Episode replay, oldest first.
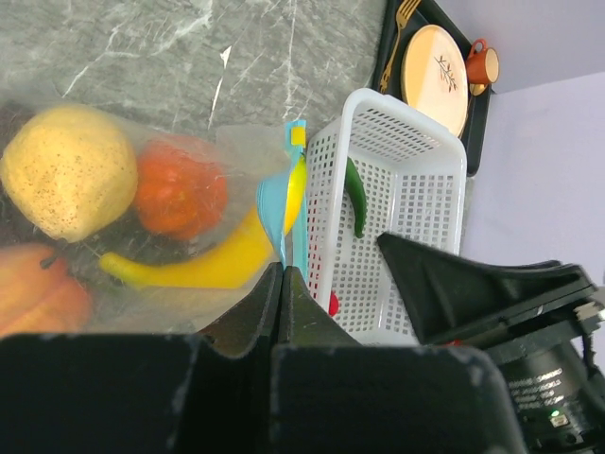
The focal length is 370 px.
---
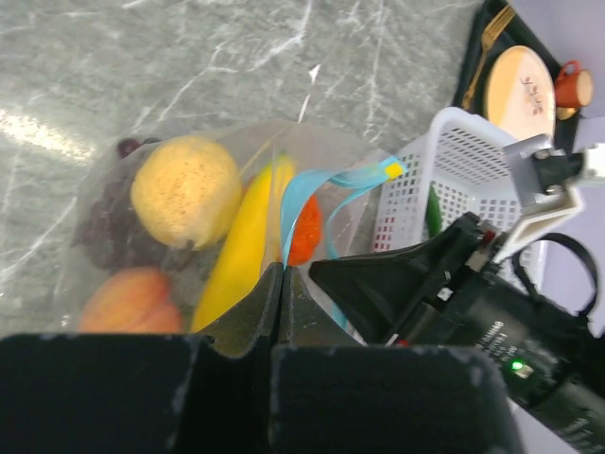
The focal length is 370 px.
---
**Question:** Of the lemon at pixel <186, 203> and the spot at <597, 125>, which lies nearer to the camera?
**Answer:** the lemon at pixel <186, 203>

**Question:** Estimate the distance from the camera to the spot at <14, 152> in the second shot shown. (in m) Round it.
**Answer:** 0.28 m

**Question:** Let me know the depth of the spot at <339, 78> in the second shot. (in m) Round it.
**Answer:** 0.44 m

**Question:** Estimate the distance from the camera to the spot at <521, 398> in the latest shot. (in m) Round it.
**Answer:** 0.20 m

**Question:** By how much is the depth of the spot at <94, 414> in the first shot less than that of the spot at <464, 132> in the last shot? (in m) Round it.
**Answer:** 0.39 m

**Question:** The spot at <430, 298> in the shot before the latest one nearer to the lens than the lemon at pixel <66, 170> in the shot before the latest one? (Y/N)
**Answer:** N

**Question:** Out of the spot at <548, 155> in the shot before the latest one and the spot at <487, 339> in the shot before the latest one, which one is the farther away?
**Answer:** the spot at <548, 155> in the shot before the latest one

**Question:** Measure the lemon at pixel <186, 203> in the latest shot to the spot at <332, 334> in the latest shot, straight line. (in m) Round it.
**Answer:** 0.21 m

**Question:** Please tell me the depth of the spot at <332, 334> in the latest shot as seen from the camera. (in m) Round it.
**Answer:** 0.08 m

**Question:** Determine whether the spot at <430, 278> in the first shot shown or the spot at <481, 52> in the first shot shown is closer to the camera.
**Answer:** the spot at <430, 278> in the first shot shown

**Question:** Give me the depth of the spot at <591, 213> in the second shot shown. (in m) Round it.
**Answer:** 0.73 m

